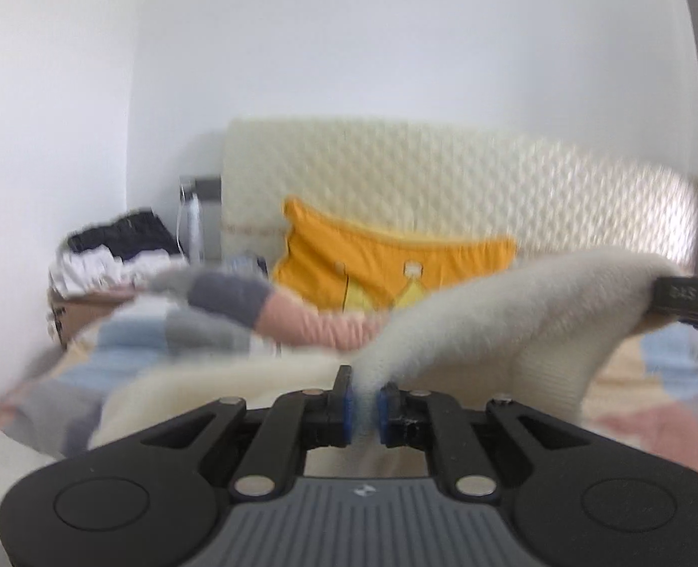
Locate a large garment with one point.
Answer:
[493,313]

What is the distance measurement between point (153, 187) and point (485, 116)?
47.63 inches

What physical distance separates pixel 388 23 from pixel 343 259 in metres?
0.844

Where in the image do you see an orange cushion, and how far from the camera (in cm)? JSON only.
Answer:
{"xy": [392, 263], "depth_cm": 93.9}

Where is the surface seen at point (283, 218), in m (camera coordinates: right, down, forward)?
(-0.196, -0.195, 1.108)

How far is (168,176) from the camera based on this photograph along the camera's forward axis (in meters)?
1.241

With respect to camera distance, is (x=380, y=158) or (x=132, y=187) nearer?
(x=380, y=158)

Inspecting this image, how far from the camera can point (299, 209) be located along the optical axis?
982 millimetres

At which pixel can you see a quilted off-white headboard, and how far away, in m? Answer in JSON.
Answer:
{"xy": [468, 183], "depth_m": 1.041}

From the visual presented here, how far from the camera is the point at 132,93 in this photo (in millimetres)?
1169

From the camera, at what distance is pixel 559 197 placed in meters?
1.017

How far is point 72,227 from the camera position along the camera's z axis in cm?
97.7

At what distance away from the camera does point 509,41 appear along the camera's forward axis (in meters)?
1.014

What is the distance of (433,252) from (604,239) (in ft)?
2.047

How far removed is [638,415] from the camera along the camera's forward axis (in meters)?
0.416

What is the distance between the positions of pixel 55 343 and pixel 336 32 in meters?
1.363

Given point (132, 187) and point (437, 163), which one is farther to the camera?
point (132, 187)

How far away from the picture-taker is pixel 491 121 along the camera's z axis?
3.568ft

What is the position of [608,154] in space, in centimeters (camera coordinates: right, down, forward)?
(86.1, -43.8, 98.3)
